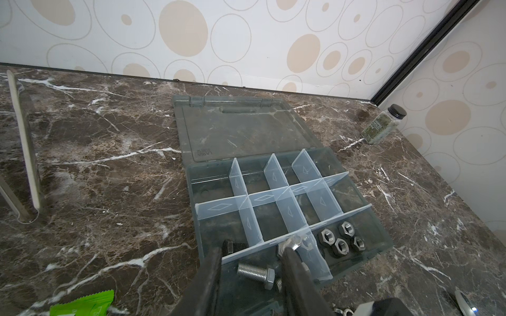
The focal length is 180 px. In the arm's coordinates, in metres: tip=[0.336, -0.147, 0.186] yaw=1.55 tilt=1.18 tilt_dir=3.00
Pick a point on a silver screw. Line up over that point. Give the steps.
Silver screw: at (256, 273)
Spot straight below the gripper: (211, 293)
Error right in the picture ≈ 0.054 m
Error up in the picture ≈ 0.020 m
Picture right, in the arm's axes = (cos(yaw), sin(yaw)) = (cos(1.55), sin(1.55)) = (0.021, 1.000)
Picture up, in the arm's axes = (-sin(yaw), cos(yaw)) = (-1.000, 0.021)
Move = error right · picture right + error up · picture up = 0.054 · (0.021, 1.000) + 0.020 · (-1.000, 0.021) = (-0.019, 0.054) m
Target = tip + move = (0.336, -0.147) + (-0.019, 0.054) = (0.317, -0.093) m
Length of the move = √((-0.019)² + 0.054²) = 0.057 m
Already lined up (within 0.02 m)? 0.057 ≥ 0.02, so no
